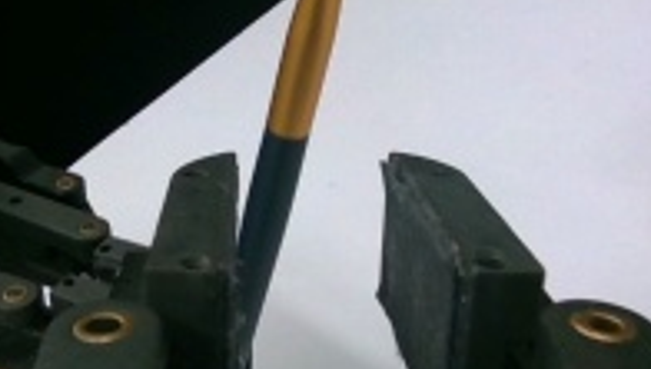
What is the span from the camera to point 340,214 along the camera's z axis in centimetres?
35.1

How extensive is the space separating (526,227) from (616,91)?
8.8 centimetres

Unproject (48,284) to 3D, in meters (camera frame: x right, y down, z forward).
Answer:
(-0.069, 0.025, 0.175)

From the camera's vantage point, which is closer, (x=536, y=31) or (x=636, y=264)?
(x=636, y=264)

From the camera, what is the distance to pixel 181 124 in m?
0.52

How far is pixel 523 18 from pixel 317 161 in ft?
0.47

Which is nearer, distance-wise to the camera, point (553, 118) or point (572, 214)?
point (572, 214)

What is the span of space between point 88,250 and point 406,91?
0.908 ft

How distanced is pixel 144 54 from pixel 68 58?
0.14 meters

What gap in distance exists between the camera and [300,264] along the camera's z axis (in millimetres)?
335

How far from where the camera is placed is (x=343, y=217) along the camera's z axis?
34.8 centimetres

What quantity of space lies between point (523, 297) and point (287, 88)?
0.05 meters

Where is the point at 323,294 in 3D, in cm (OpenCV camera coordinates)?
(-0.1, 4.7, 31.2)

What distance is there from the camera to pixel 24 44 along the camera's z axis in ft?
3.51

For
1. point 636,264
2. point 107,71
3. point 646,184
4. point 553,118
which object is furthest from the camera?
point 107,71

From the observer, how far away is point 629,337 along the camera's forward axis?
0.07 meters

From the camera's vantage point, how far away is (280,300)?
0.32 meters

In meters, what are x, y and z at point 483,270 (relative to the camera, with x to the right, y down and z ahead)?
(0.015, 0.008, 0.071)

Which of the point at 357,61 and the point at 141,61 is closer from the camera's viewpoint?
the point at 357,61

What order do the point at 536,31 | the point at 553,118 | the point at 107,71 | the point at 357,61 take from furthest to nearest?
the point at 107,71 → the point at 357,61 → the point at 536,31 → the point at 553,118

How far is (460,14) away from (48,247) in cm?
34.8

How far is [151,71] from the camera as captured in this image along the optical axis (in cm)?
123.4

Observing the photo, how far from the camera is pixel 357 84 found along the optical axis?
0.45m
